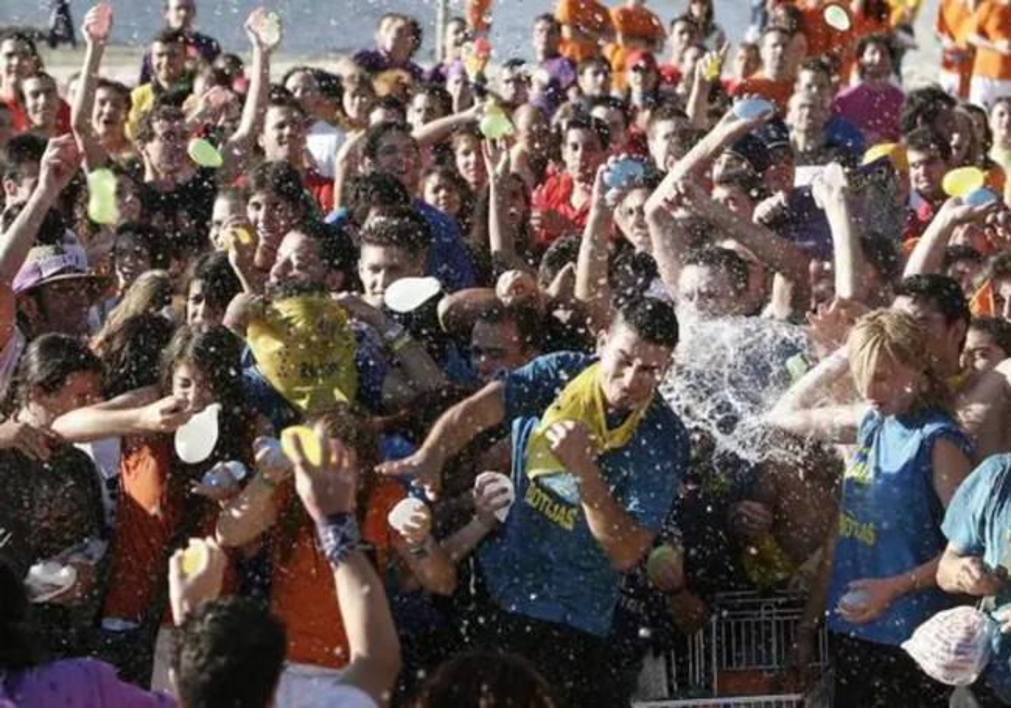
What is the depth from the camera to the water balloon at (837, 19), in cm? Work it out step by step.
Edges: (822, 17), (850, 17)
Real size across the view ≈ 16.5 cm
Size in pixels = 850 − 822 = 28 px
Focal length ≈ 3830 px
Distance = focal length × real size ÷ size in pixels = 3830 × 16.5 ÷ 28 = 2257.0 cm
